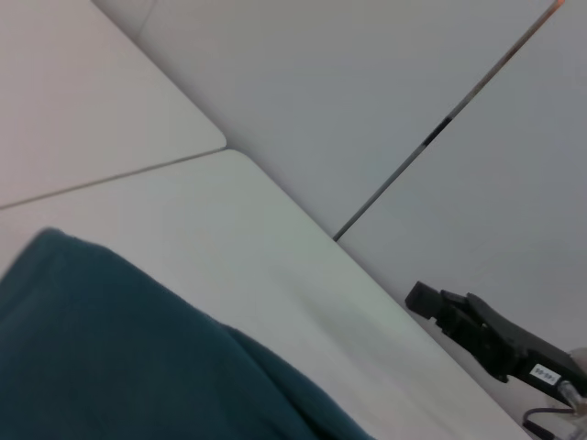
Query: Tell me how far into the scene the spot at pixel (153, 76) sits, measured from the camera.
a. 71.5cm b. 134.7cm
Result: a. 71.5cm
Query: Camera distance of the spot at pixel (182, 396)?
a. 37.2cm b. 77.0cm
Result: a. 37.2cm
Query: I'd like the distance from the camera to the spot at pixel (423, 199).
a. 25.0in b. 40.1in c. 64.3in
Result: a. 25.0in
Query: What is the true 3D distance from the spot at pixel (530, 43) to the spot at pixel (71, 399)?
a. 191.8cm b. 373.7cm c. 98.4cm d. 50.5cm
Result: d. 50.5cm
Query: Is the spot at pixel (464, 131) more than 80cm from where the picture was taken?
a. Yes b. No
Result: b. No
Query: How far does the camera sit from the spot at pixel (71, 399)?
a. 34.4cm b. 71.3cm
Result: a. 34.4cm
